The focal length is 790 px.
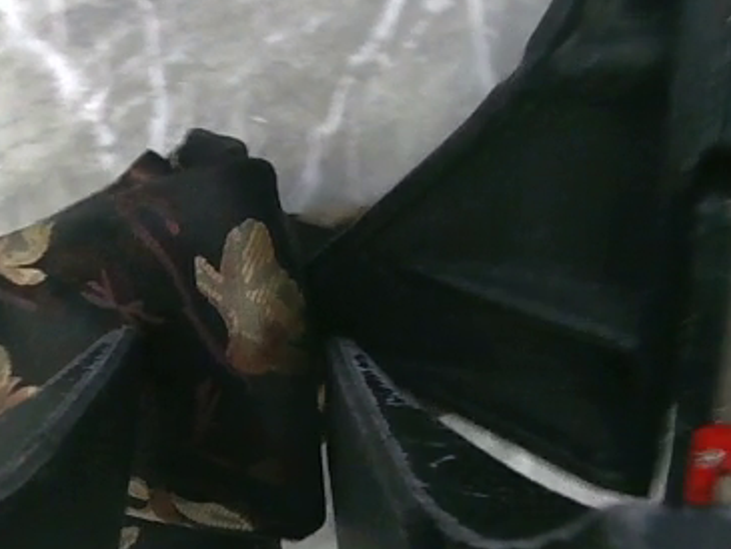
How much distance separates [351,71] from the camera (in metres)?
0.228

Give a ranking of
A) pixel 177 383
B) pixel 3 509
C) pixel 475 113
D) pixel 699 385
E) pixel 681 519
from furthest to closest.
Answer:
pixel 177 383, pixel 475 113, pixel 699 385, pixel 3 509, pixel 681 519

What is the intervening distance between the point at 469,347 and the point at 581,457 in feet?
0.088

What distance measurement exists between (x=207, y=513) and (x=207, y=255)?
50 millimetres

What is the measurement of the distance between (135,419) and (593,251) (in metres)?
0.079

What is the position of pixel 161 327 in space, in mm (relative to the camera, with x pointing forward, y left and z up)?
(144, 38, -10)

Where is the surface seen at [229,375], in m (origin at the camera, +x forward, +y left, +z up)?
(0.142, 0.025, -0.019)

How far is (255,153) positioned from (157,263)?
0.082 metres

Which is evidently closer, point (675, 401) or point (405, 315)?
point (675, 401)

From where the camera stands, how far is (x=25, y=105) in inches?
7.85

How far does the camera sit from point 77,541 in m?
0.089

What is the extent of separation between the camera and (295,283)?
0.147 metres

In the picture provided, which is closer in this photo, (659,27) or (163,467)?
(659,27)

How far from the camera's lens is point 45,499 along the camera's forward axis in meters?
0.076

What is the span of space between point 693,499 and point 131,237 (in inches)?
3.94

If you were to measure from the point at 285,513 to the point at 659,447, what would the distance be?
2.62 inches

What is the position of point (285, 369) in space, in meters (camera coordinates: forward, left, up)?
(0.144, 0.015, -0.017)

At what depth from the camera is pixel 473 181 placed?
0.427 ft

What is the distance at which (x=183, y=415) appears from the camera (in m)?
0.145

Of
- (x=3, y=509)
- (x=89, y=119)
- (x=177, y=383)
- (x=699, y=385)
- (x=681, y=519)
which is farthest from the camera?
(x=89, y=119)

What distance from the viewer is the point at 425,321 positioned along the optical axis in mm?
145

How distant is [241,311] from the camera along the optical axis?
14.2cm

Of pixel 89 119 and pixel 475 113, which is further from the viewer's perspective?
pixel 89 119
